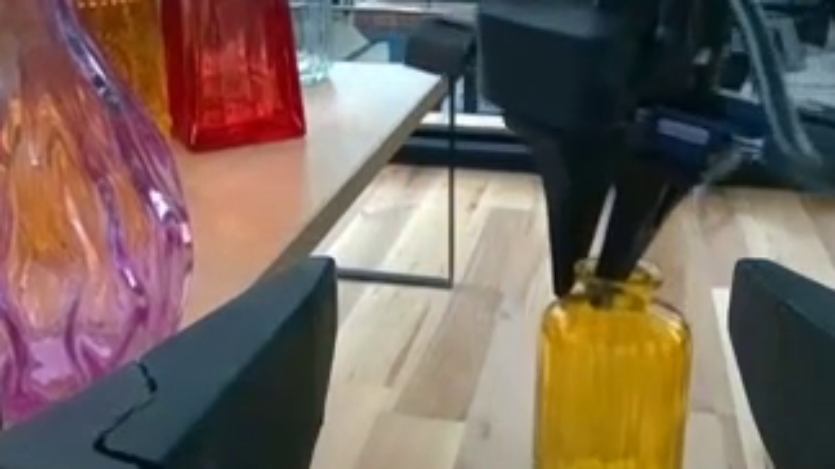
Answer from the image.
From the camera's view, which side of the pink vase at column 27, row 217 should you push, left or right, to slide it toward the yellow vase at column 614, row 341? left
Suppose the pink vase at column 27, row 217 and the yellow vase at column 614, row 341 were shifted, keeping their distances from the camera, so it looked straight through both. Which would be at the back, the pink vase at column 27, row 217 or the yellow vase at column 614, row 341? the yellow vase
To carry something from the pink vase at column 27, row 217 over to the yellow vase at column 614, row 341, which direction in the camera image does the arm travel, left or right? right
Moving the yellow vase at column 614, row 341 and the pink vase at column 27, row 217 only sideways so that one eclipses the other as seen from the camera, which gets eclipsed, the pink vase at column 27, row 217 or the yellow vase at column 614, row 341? the yellow vase
